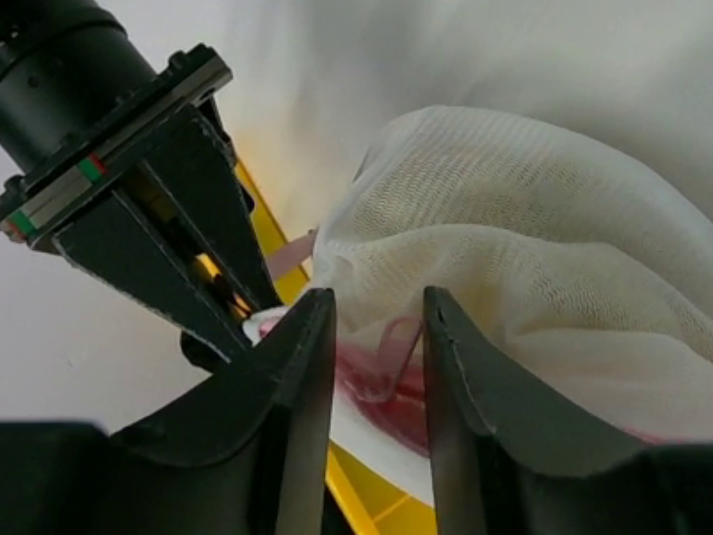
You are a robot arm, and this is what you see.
[request] Sideways distance, fingertips to the yellow bin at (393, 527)? (Unit: metres)
[reply] Right by 0.012 m.
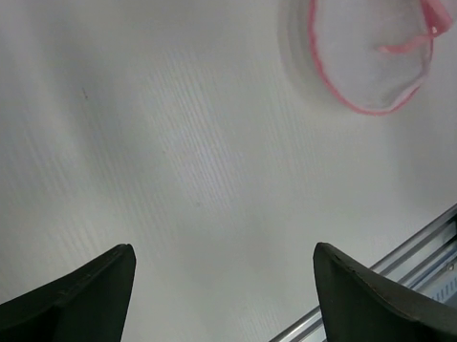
[request] Sideways distance, fingertips to the laundry bag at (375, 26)? (Unit: metres)
[reply] Right by 0.146 m.
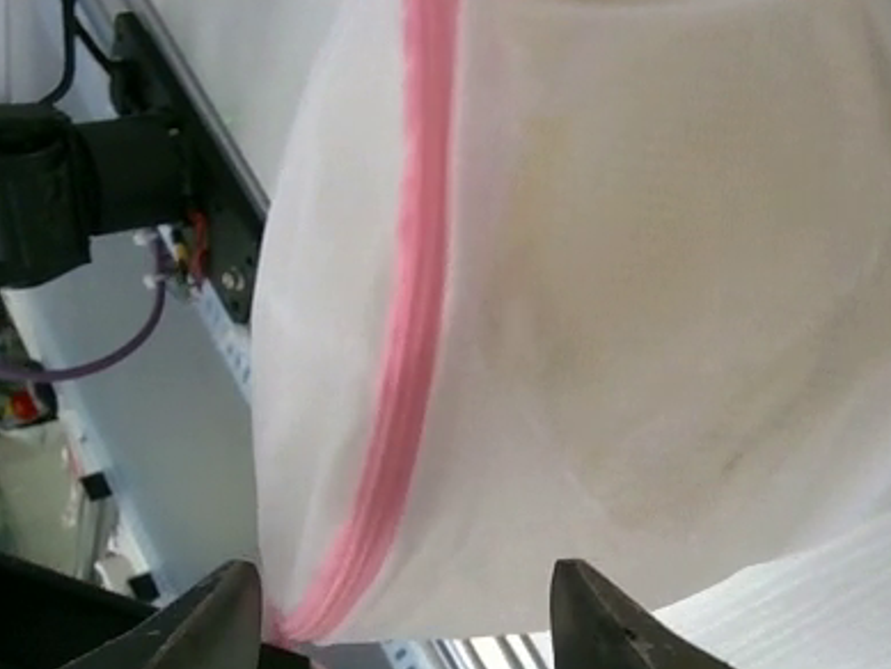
[request] Sideways distance, fingertips to the pink zip? (Unit: metres)
[reply] Right by 0.005 m.
